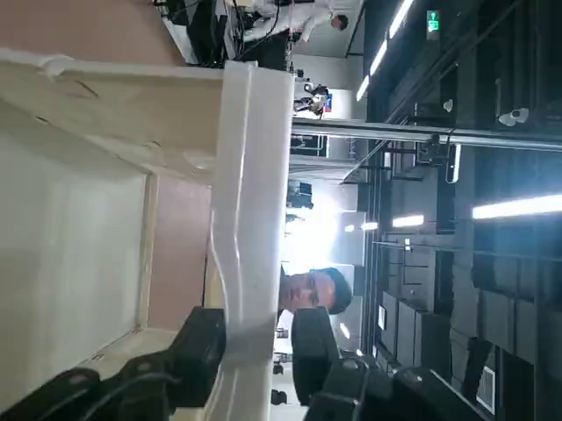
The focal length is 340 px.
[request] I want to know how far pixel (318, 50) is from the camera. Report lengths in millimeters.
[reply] 6749 mm.
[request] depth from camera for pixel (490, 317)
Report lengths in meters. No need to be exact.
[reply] 3.58 m.
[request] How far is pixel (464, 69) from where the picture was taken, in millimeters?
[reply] 3937 mm.
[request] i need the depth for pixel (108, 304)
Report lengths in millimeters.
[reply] 427 mm.
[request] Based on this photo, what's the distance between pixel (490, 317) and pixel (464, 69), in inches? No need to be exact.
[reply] 111 in.
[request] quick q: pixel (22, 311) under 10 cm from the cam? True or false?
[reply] False.
